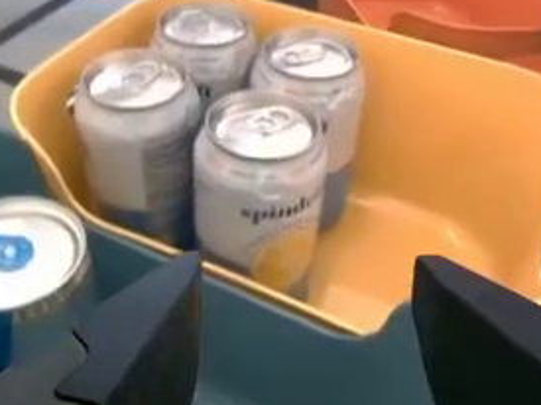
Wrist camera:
Q1. For this image, determine the depth of the spot at pixel column 488, row 376. Measure in centimeters. Format: JSON
A1. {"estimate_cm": 8.0}

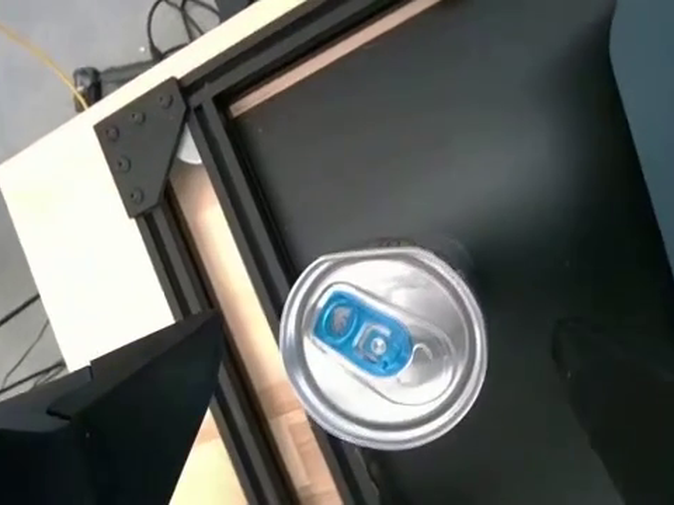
Q2. For this image, determine the depth of the spot at pixel column 360, row 150. Measure in centimeters. Format: JSON
A2. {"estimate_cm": 25.3}

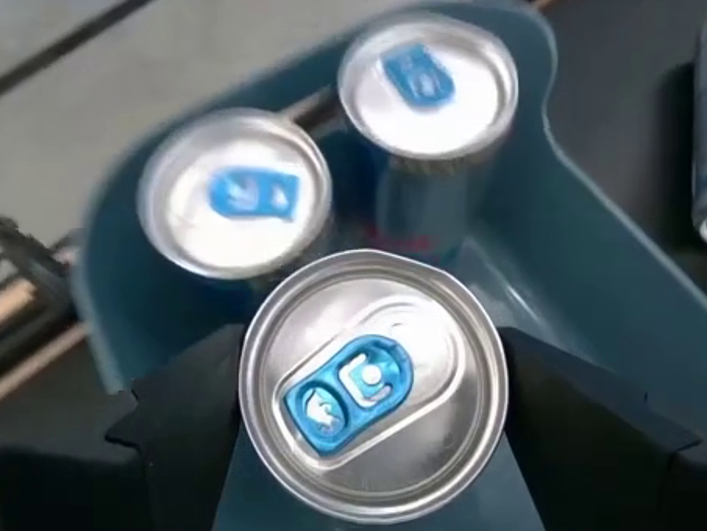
Q3. For this image, determine the depth of the spot at pixel column 704, row 342. Measure in centimeters. Format: JSON
A3. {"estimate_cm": 19.8}

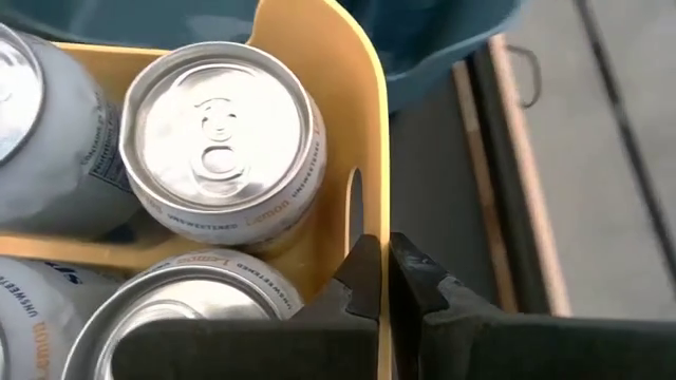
Q4. For this image, determine the depth of the spot at pixel column 444, row 289. Measure in centimeters. Format: JSON
A4. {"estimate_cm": 6.8}

